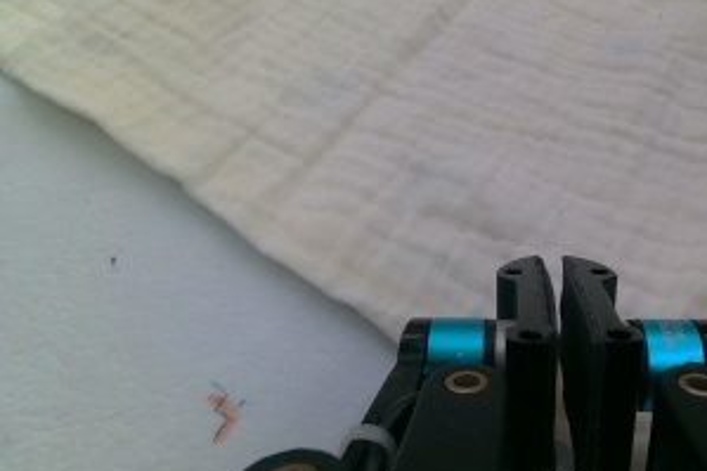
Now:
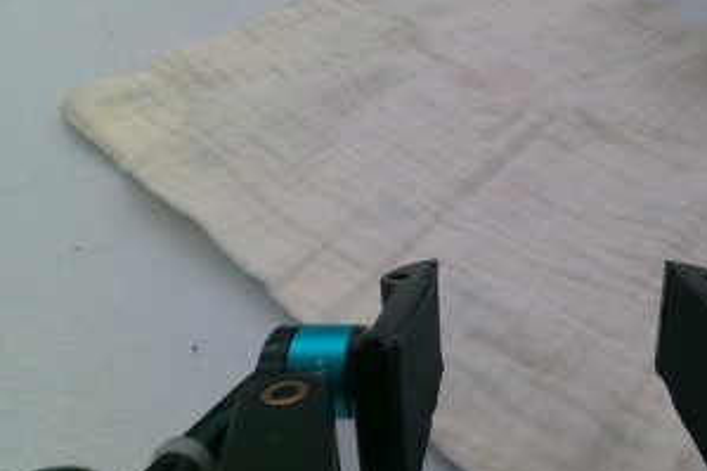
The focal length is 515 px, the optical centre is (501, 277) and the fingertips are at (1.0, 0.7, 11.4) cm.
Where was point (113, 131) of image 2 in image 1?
out of view
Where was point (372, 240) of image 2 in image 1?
[304, 120]
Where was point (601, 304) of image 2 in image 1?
[577, 162]
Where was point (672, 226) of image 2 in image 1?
[652, 67]
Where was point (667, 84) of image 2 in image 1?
out of view
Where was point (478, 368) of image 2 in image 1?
[438, 247]
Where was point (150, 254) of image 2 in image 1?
[46, 161]
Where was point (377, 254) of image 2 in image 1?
[310, 135]
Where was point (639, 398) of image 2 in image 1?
[629, 263]
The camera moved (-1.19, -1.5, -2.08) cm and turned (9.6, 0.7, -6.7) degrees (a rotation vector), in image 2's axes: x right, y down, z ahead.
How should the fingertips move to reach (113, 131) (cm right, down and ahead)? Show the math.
Match in image 1: out of view, so can't triangulate
Depth by eye: about 20.2 cm
Right of the camera: about -15.4 cm
Down from the camera: about -5.8 cm
Offset = (right, down, depth) - fingertips = (-15.4, -5.8, 20.2) - (1.0, 0.7, 11.4) = (-16.4, -6.5, 8.8) cm
If I closed now, would that point be between the fingertips? no
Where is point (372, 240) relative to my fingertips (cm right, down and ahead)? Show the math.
Match in image 1: (304, 120)
Lens distortion: small
Without the rotation = (304, 120) rotated by (-9.6, -0.7, 6.7) degrees = (319, 189)
Parallax in x = 319 - 372 = -53 px
Pixels from centre = 319 - 501 = -182 px
Depth = (focal length * move right - pixels from centre * move ahead) / parallax = (515 * (-1.19) - (-182) * (-2.08)) / (-53) = (-612.85 - 378.56) / (-53) = -991.41 / (-53) = 18.7 cm
Right of the camera = (x - centre x) * depth / focal length = (372 - 501) * 18.7 / 515 = -4.7 cm
Down from the camera = (y - centre y) * depth / focal length = (240 - 277) * 18.7 / 515 = -1.3 cm
Offset = (right, down, depth) - fingertips = (-4.7, -1.3, 18.7) - (1.0, 0.7, 11.4) = (-5.7, -2.0, 7.3) cm
If I closed now, would that point be between the fingertips? no
